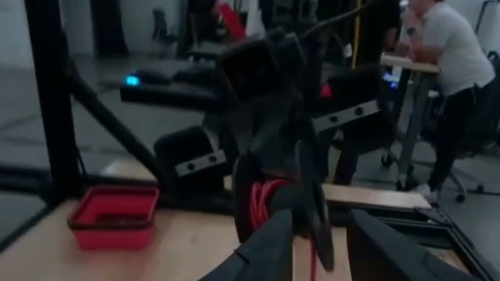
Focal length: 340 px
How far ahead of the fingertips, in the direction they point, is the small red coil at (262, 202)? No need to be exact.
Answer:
Measured along the approach axis, the fingertips are short of the small red coil at (262, 202) by 8 cm.
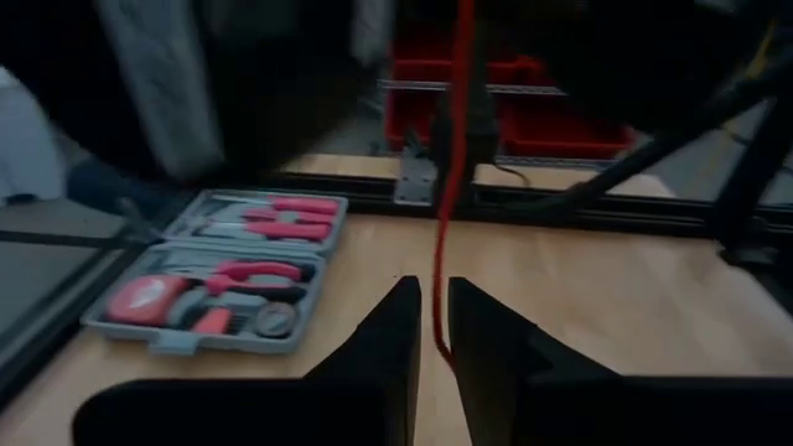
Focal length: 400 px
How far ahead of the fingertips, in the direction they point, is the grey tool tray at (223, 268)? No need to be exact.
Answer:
Measured along the approach axis, the fingertips are short of the grey tool tray at (223, 268) by 29 cm.
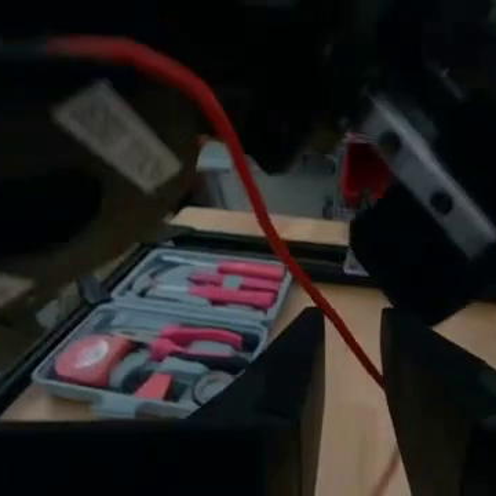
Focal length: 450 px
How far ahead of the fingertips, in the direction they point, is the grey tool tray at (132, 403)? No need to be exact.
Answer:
Measured along the approach axis, the fingertips are short of the grey tool tray at (132, 403) by 22 cm.
